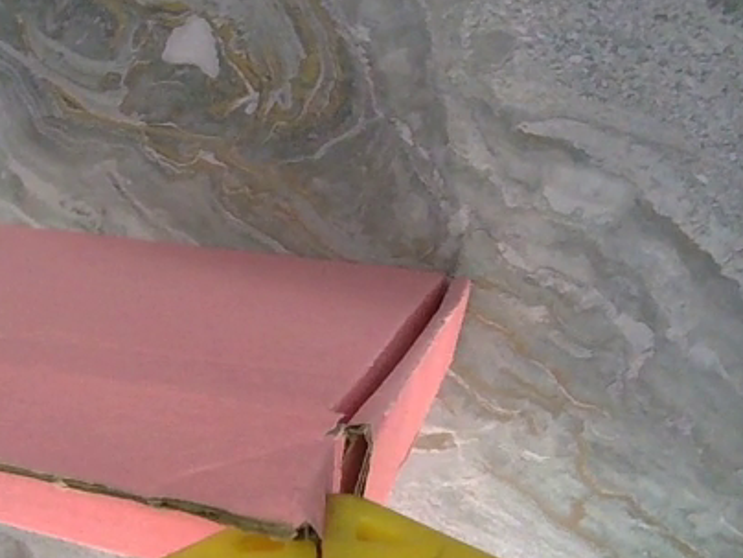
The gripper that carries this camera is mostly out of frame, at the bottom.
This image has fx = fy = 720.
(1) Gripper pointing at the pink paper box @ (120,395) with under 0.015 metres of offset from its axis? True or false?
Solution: False
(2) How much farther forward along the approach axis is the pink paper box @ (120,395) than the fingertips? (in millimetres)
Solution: 26 millimetres
